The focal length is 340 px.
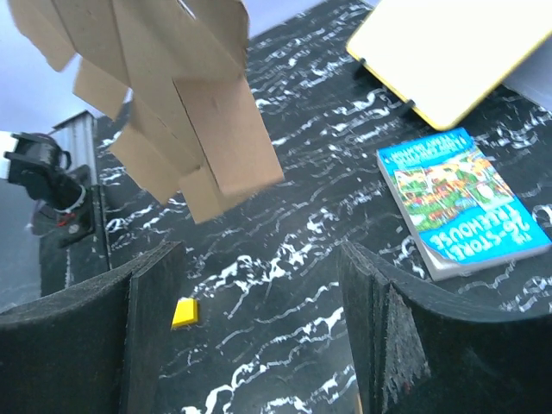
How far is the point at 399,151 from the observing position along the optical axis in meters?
0.486

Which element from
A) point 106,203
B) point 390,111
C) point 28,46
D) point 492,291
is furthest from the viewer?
point 28,46

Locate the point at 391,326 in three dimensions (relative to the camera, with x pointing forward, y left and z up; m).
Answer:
(0.086, -0.029, -0.029)

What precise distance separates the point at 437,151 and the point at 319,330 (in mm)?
294

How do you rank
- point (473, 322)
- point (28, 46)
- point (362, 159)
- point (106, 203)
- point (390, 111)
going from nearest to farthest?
point (473, 322) → point (362, 159) → point (390, 111) → point (106, 203) → point (28, 46)

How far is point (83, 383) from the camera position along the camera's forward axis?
2.96 inches

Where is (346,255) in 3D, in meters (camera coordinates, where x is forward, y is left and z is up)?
(0.129, -0.027, -0.017)

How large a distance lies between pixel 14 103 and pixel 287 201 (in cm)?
70.8

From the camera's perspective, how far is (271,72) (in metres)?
0.734

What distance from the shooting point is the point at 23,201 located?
718 millimetres

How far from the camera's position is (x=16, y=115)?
791 millimetres

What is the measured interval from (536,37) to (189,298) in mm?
571

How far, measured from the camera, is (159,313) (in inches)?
4.56

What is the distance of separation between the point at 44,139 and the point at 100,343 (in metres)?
0.625

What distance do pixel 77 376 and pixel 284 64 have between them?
2.478 ft

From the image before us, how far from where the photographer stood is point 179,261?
134mm

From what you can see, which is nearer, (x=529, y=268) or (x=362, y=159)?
(x=529, y=268)

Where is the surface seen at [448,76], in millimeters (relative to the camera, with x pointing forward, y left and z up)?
(501, -255, 199)

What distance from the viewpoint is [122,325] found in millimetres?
93

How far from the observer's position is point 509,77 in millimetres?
540

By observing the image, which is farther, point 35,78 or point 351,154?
point 35,78

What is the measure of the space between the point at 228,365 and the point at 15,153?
463mm

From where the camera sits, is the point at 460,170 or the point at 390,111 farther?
the point at 390,111
